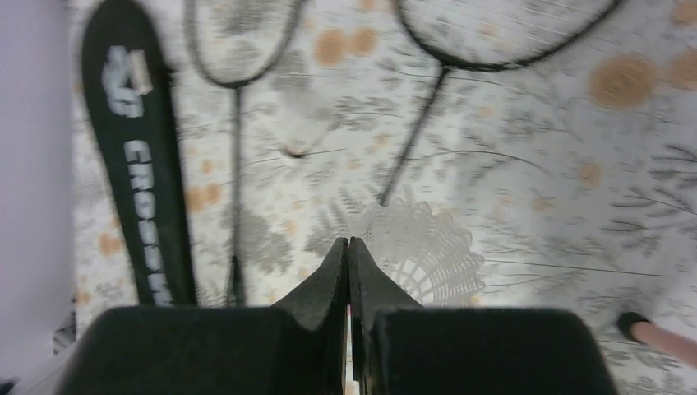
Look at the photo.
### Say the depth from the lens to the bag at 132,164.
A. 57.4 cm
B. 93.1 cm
A

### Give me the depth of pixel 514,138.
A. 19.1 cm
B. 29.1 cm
B

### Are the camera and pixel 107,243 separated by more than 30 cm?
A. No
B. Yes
B

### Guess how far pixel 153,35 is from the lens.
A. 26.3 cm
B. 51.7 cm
B

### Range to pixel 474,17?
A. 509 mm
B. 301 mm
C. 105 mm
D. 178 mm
B

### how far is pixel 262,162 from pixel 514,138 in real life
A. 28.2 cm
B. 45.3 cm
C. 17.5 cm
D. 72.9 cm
A

